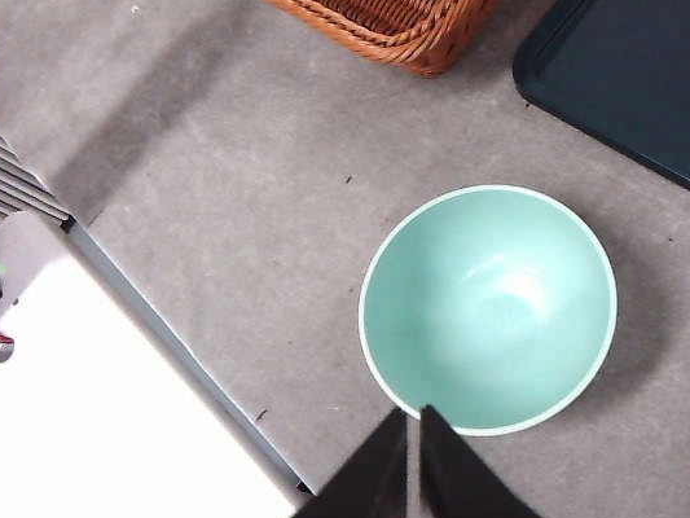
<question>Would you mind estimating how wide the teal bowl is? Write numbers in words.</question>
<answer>thirteen centimetres</answer>
